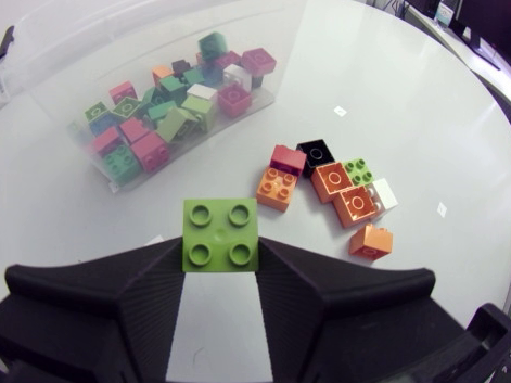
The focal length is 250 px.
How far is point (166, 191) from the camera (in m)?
0.25
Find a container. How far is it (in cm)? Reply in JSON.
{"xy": [144, 72], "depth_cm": 14.9}
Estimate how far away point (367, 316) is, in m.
0.04
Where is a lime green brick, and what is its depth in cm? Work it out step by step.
Position in the image: (221, 228)
Edge pixels: (182, 235), (257, 235)
Size in pixels = 257 − 182 = 75 px
True size ≈ 3.1 cm
Distance = focal length × true size ÷ size in pixels = 250 × 3.1 ÷ 75 = 10.3 cm
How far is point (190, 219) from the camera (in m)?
0.10
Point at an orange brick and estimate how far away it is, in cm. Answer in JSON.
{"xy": [371, 240], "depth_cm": 17.8}
